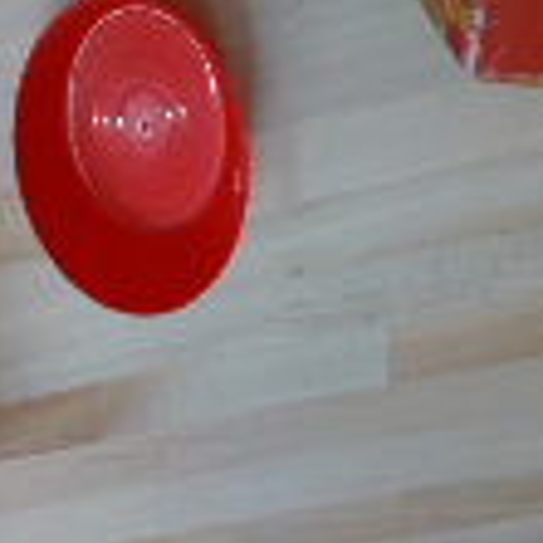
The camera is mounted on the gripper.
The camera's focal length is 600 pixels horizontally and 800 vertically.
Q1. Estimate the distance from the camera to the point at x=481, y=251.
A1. approx. 37.6 centimeters

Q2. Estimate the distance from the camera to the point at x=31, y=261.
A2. approx. 37.5 centimeters

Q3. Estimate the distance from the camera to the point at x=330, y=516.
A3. approx. 45.1 centimeters

